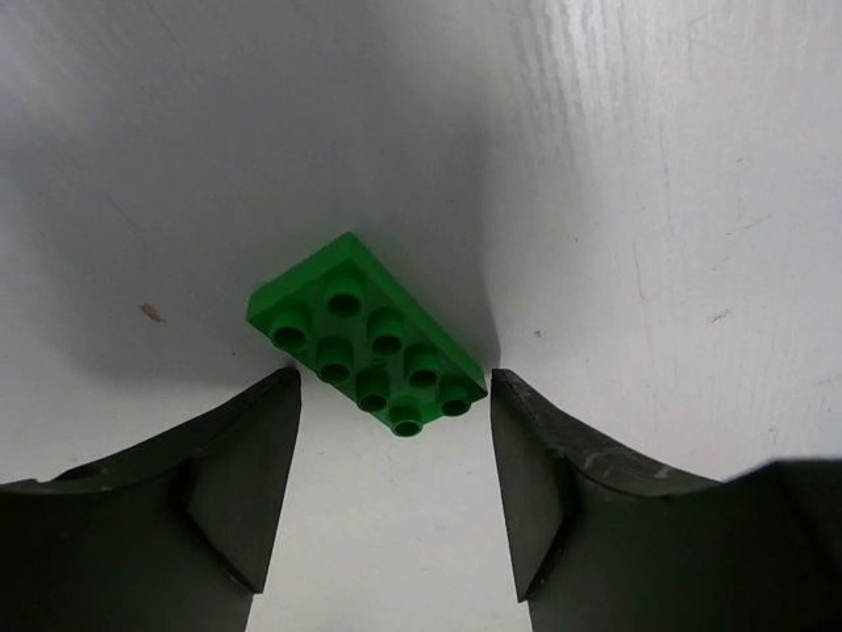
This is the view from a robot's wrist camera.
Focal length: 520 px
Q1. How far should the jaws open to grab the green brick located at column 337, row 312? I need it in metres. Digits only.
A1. 0.030

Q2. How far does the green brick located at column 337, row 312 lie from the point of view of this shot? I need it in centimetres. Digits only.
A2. 11.7

